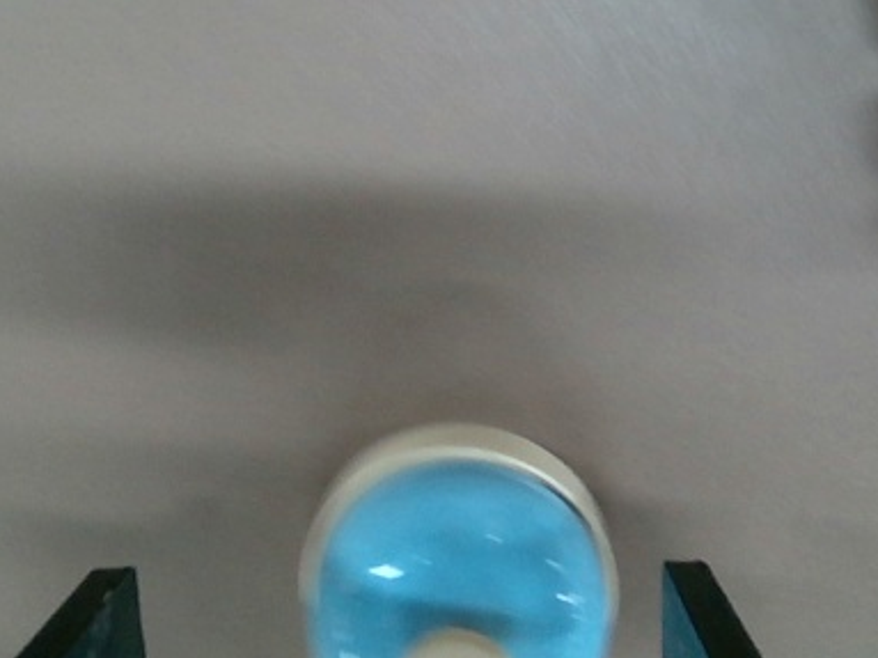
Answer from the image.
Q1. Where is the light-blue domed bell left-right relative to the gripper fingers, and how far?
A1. 1.0 centimetres to the right.

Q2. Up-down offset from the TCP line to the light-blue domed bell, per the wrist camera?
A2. 0.4 centimetres down.

